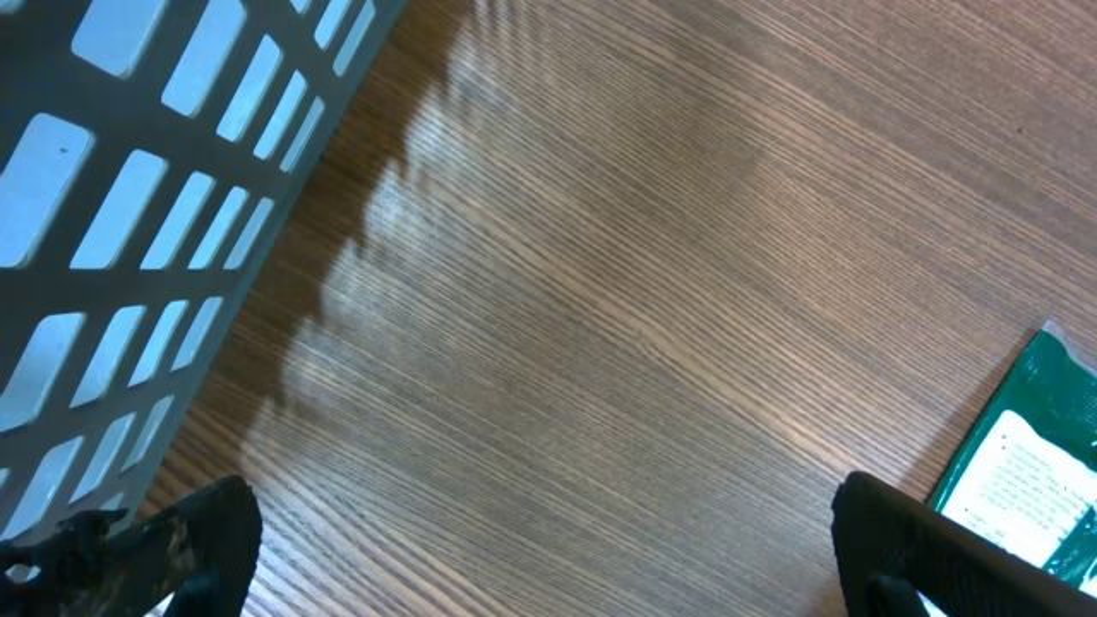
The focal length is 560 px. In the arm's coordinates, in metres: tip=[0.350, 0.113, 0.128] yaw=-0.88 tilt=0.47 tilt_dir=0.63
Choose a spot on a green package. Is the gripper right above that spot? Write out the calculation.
Green package: at (1015, 491)
Going straight down, the gripper lands at: (536, 392)
Gap right in the image ≈ 0.217 m
Gap up in the image ≈ -0.044 m
Image right, in the arm's axes = (cos(yaw), sin(yaw)) = (cos(-0.88), sin(-0.88)) = (0.637, -0.771)
Image up, in the arm's axes = (-sin(yaw), cos(yaw)) = (0.771, 0.637)
Move = gap right × image right + gap up × image up = 0.217 × (0.637, -0.771) + (-0.044) × (0.771, 0.637) = (0.104, -0.195) m
New position = tip + move = (0.350, 0.113) + (0.104, -0.195) = (0.454, -0.082) m
Distance to move = √(0.104² + (-0.195)²) = 0.221 m
Lined up (within 0.02 m)? 0.221 ≥ 0.02, so no
